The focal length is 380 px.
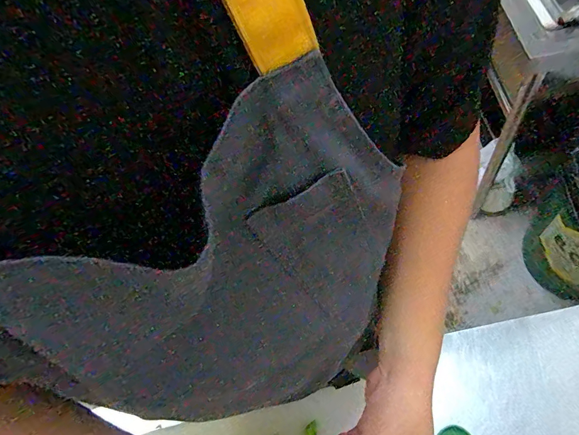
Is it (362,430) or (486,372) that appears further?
(486,372)

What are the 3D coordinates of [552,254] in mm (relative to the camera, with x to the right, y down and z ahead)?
(834, 117, 1072)

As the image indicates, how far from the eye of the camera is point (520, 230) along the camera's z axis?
126.9 centimetres

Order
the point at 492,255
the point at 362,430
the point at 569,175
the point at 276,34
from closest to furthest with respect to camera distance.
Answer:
the point at 276,34, the point at 362,430, the point at 569,175, the point at 492,255

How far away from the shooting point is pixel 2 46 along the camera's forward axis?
0.761 feet

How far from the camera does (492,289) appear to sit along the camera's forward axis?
1269 mm

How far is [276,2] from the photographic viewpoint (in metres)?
0.16

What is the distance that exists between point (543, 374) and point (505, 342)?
6.8 cm

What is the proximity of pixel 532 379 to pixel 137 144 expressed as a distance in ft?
1.90

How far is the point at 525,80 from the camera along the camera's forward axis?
0.82 m

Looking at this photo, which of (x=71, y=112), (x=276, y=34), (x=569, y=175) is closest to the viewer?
(x=276, y=34)

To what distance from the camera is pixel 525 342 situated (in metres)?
0.52

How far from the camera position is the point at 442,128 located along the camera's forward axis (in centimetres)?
30.5

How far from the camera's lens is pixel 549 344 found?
1.659 ft

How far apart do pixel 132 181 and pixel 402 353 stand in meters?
0.26

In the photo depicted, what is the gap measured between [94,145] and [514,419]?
1.925 feet

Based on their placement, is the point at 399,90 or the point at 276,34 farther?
the point at 399,90

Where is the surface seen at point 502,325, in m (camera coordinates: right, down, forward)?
(0.337, 0.171, 0.538)

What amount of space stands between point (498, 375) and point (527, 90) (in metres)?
0.67

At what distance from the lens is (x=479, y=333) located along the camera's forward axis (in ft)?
1.76

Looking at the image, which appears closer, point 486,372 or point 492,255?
point 486,372

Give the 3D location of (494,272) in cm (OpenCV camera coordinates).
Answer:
(76.4, 20.5, 128.9)

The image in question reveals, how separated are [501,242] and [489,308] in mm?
263
